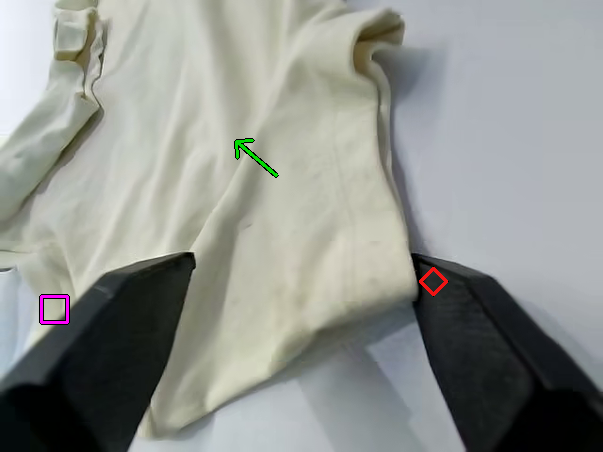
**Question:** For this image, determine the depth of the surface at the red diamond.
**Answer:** Close to 77 mm.

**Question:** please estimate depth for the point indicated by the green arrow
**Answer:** Approximately 154 mm.

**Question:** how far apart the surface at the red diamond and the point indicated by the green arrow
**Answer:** It's about 122 mm.

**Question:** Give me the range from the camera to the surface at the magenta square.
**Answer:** It's about 223 mm away.

